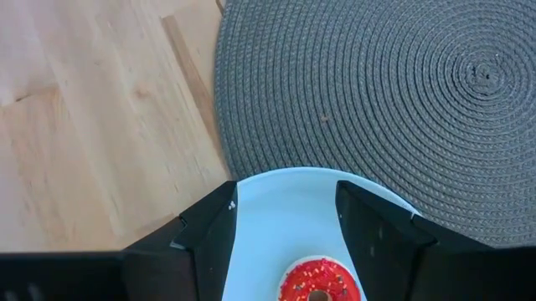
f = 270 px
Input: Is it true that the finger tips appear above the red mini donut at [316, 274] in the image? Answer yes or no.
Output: Yes
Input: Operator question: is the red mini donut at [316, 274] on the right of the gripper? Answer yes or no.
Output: Yes
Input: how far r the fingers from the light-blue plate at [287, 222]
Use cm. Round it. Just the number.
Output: 8
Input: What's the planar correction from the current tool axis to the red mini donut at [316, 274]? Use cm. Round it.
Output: right: 2 / down: 7
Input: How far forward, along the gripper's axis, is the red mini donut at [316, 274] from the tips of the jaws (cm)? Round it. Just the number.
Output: 3
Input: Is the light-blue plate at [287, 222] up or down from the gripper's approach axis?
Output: down
